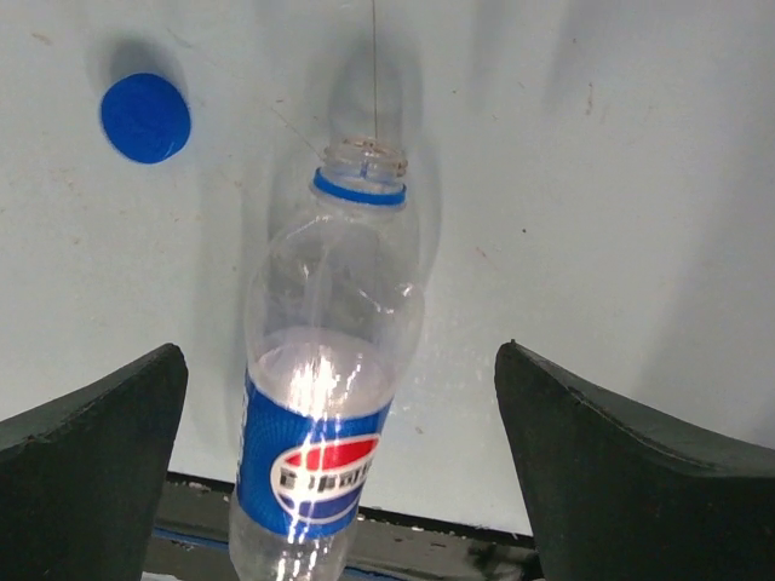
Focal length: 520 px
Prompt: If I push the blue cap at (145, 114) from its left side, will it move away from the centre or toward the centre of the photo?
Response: toward the centre

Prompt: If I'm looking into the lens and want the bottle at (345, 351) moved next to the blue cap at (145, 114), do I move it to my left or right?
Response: right

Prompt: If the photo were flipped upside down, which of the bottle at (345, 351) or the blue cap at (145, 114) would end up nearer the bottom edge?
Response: the blue cap

